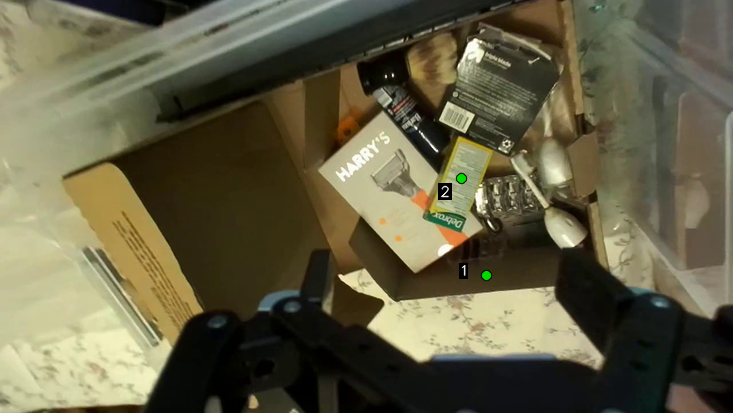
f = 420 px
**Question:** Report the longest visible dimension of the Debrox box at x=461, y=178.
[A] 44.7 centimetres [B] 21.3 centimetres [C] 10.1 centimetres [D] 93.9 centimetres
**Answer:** [C]

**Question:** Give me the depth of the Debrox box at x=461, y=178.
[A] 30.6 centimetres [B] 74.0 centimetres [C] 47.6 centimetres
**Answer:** [C]

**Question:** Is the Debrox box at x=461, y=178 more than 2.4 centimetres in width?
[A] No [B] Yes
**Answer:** [B]

